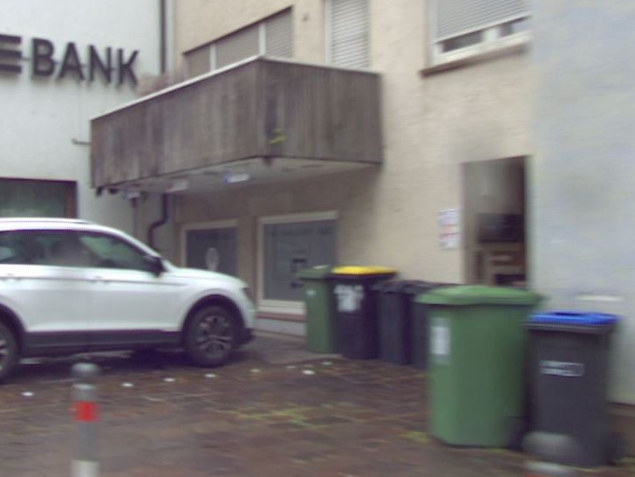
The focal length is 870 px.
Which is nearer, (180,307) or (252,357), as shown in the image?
(180,307)

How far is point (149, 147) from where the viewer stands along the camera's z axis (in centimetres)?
1202

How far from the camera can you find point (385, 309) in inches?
406

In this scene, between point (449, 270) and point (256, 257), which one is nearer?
point (449, 270)

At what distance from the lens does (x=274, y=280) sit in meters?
13.0

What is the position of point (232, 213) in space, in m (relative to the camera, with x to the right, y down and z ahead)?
(-1.35, -0.38, 13.74)

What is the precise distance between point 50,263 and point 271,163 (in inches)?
133

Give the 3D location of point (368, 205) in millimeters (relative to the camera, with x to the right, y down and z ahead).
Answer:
(601, -400, 11276)

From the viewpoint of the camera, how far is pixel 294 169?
11462 mm

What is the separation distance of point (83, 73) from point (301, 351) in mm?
6289

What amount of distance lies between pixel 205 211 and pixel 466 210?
215 inches

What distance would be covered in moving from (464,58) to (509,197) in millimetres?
1660

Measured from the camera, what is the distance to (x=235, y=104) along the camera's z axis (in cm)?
1026

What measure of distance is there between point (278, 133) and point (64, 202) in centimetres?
597

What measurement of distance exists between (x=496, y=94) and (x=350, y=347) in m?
3.23

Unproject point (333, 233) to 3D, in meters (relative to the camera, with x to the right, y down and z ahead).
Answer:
(0.17, -0.06, 11.59)

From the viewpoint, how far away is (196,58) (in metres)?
14.8

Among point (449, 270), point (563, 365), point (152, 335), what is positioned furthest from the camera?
point (449, 270)

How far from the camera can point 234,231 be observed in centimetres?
1399

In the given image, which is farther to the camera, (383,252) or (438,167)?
(383,252)

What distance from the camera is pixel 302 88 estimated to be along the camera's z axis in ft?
33.7

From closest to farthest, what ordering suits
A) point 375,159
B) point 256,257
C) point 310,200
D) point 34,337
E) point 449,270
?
1. point 34,337
2. point 449,270
3. point 375,159
4. point 310,200
5. point 256,257

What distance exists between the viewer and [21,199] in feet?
46.0
